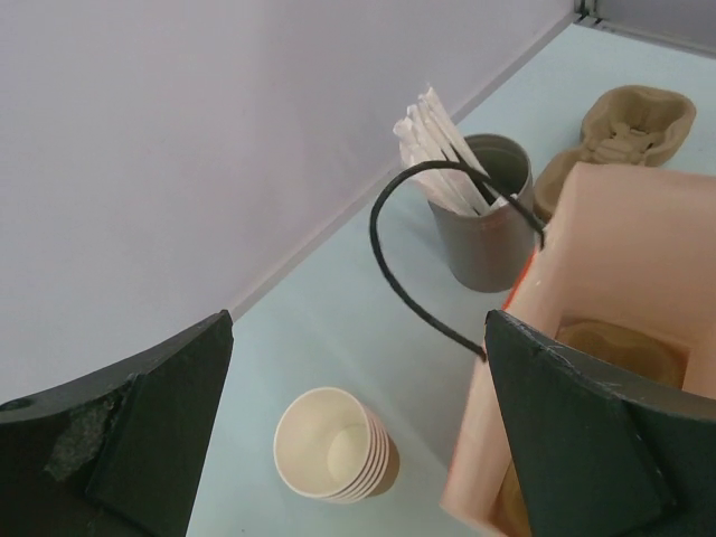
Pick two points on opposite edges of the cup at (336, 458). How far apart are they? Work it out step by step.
Physical span ≈ 10.0 cm
Opposite edges: (304, 394), (357, 500)
Span in pixels = √((357 − 304)² + (500 − 394)²) = 119 px
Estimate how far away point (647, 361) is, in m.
0.40
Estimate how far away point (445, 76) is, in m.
0.66
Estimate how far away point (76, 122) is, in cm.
41.2
